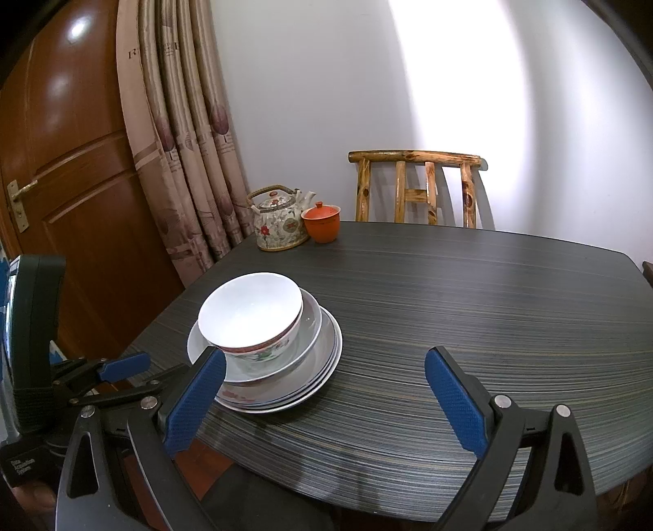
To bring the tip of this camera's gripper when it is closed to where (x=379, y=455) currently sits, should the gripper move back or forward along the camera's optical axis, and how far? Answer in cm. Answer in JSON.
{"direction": "forward", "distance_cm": 6.5}

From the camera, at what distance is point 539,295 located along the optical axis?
313 millimetres

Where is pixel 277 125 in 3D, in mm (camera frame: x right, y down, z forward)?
(-160, -529, 778)

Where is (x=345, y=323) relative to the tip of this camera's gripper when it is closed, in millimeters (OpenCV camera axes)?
(30, 27, 222)

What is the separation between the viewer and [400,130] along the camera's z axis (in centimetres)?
62.5

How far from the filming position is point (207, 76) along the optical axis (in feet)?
2.189

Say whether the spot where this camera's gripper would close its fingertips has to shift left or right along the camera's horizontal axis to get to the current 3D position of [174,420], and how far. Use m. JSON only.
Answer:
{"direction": "left", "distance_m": 0.048}

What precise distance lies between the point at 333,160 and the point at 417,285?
55.3 cm

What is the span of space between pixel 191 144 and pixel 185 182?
0.455 ft

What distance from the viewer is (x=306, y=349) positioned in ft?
0.727

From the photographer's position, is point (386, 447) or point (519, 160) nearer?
point (386, 447)

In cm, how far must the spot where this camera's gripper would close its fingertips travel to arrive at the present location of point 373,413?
15.4

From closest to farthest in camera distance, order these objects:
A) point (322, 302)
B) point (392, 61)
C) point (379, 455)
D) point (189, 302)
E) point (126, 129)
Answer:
point (379, 455) < point (322, 302) < point (189, 302) < point (392, 61) < point (126, 129)

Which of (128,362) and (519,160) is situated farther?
(519,160)

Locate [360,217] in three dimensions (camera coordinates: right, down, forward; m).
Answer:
(0.105, -0.170, 0.712)

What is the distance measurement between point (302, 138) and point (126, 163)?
0.667 m

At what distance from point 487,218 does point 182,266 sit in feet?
3.531

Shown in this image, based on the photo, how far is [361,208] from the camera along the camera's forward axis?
705 mm

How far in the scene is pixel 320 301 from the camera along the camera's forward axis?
401mm

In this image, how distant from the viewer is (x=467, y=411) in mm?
67

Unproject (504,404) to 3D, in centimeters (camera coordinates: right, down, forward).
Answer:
(5.9, 4.2, 6.0)

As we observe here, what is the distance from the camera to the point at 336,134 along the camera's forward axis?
2.350 ft

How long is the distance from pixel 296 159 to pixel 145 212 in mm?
605

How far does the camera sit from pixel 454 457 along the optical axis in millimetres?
172

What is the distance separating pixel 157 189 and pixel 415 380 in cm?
92.7

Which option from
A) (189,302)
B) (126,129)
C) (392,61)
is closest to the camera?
(189,302)
